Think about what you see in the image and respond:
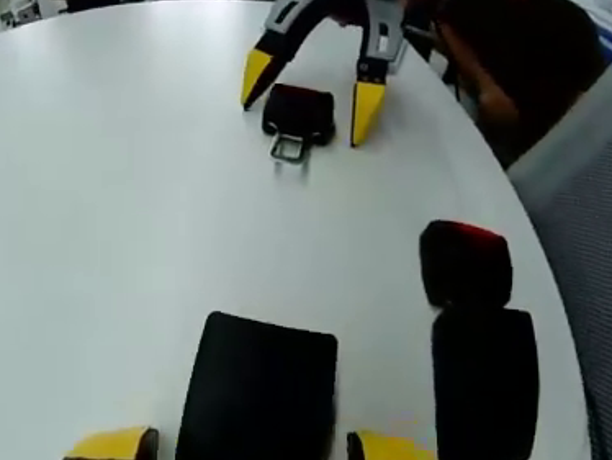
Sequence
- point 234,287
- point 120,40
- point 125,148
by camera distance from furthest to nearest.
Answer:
point 120,40
point 125,148
point 234,287

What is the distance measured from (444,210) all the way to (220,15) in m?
0.459

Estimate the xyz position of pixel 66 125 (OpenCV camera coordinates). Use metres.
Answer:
(-0.194, -0.094, 0.229)

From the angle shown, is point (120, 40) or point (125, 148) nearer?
point (125, 148)

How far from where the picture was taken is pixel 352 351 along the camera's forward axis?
0.152m

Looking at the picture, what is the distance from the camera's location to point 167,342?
0.138 m

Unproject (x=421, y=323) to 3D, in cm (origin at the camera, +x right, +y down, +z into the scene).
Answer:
(6.1, 4.6, 16.8)

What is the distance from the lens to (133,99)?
0.262m

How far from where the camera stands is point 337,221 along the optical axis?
0.665 feet

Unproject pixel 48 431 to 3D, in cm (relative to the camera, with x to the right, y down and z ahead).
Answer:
(-10.7, 8.5, 9.7)

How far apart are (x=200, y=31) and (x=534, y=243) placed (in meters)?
0.448

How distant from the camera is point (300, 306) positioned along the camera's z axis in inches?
6.39

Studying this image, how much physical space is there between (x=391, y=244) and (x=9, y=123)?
1.136 feet

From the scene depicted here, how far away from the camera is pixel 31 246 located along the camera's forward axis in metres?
0.153

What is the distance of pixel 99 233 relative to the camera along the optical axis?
167mm

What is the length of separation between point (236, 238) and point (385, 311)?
0.087 metres

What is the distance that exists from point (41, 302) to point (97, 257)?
0.039m

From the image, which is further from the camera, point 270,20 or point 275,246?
point 270,20

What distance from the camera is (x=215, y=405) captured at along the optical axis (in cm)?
10.0

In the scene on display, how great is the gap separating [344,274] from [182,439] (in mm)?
114

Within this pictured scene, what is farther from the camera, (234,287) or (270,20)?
(270,20)

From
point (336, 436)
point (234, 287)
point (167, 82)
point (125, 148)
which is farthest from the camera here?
point (167, 82)

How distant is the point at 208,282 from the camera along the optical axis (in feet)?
0.530
